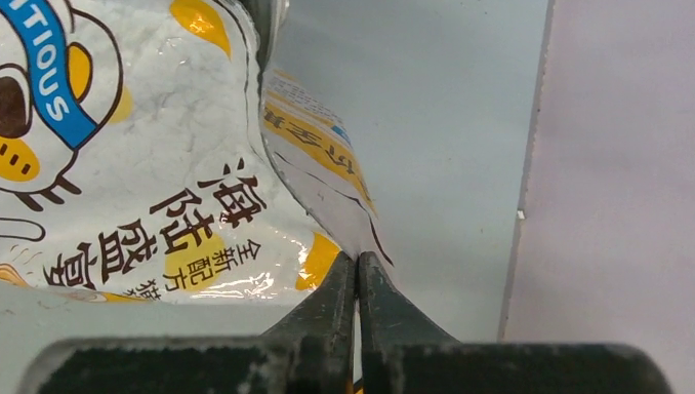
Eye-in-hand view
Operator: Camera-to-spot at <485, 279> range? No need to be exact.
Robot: 52cm
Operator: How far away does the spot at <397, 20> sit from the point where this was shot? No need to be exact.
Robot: 46cm
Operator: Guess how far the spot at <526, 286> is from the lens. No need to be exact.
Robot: 54cm
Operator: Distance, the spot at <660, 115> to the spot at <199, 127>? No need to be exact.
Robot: 48cm
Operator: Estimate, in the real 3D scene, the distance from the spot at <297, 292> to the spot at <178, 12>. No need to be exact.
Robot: 10cm
